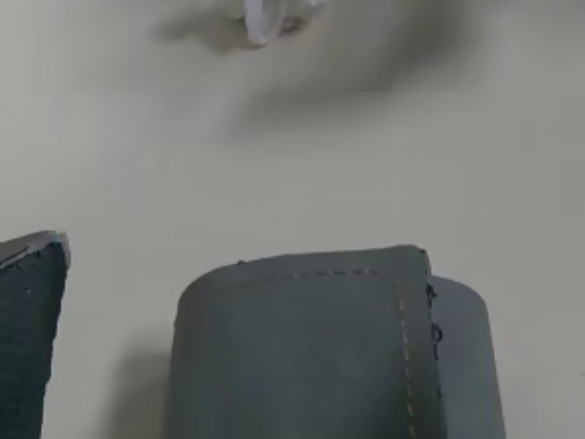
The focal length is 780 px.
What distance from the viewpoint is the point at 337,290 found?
0.147 metres

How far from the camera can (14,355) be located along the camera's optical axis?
0.273 ft

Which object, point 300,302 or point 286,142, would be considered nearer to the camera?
point 300,302

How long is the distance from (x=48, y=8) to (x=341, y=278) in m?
0.168

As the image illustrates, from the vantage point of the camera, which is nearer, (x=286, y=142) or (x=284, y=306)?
(x=284, y=306)

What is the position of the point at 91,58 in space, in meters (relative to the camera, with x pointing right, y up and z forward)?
(-0.064, 0.052, 0.245)

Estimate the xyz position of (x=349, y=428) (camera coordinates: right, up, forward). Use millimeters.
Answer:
(9, -34, 130)

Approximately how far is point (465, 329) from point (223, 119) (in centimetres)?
10.7

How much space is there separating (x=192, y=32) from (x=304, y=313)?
0.137 meters

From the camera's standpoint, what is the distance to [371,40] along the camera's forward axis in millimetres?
246

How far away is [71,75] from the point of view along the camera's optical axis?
0.788 feet

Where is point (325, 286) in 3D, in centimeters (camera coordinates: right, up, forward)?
(0.6, -1.2, 14.8)

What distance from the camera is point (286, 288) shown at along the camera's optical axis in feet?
0.488

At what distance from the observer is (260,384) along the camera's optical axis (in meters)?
0.137

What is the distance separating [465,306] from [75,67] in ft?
0.495

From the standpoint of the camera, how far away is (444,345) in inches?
5.54

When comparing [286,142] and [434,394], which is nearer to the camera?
[434,394]

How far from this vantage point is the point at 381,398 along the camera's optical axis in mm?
132

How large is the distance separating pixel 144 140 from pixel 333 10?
81 mm

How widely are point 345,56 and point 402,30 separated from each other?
22mm

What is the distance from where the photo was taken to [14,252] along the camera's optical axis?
87 millimetres
